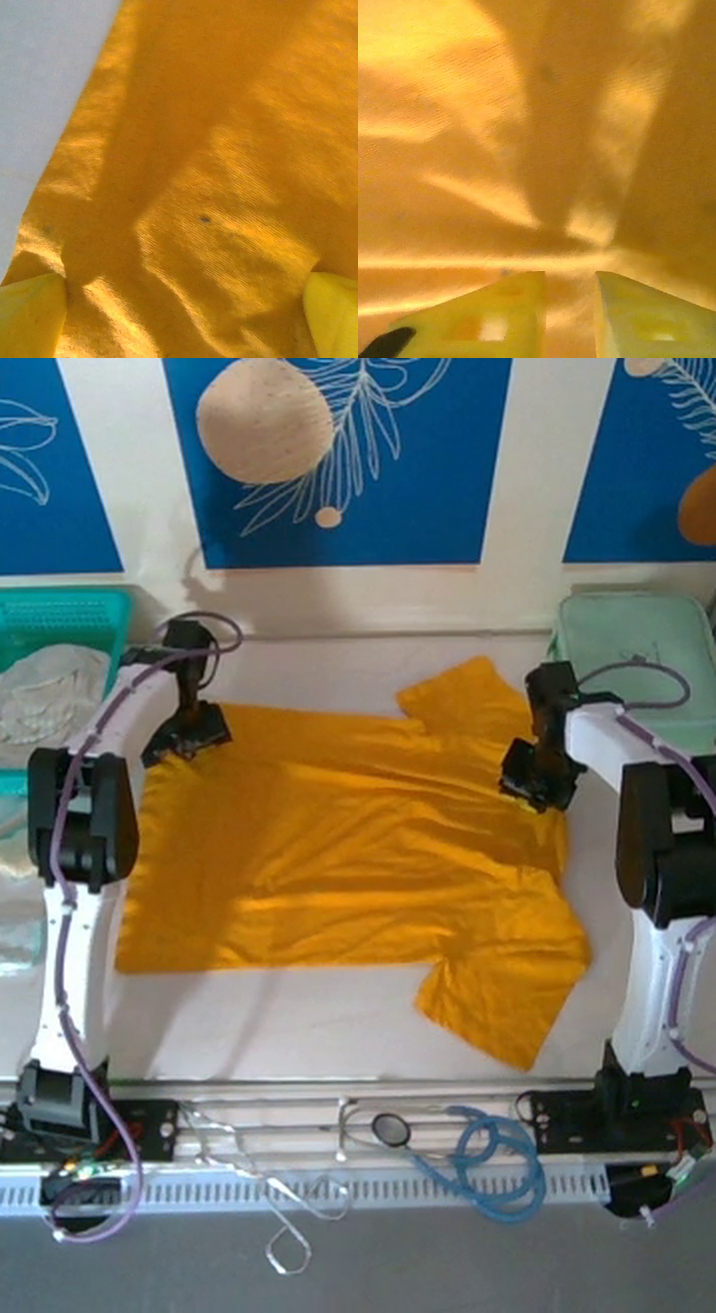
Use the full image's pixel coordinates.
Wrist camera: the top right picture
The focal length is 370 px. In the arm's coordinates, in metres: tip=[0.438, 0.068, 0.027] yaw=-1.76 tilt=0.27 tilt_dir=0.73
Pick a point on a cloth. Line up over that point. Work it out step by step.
Cloth: at (455, 119)
Going straight down, the gripper lands at: (576, 274)
Error right in the image ~ -0.031 m
Error up in the image ~ 0.042 m
Image right, in the arm's axes = (cos(yaw), sin(yaw)) = (cos(-1.76), sin(-1.76)) = (-0.188, -0.982)
Image up, in the arm's axes = (-sin(yaw), cos(yaw)) = (0.982, -0.188)
Move = error right * image right + error up * image up = -0.031 * (-0.188, -0.982) + 0.042 * (0.982, -0.188) = (0.047, 0.023) m
Goal = tip + move = (0.438, 0.068) + (0.047, 0.023) = (0.485, 0.091) m
Distance to move = sqrt(0.047**2 + 0.023**2) = 0.052 m
Lined up to begin with (within 0.02 m)? 0.052 >= 0.02, so no
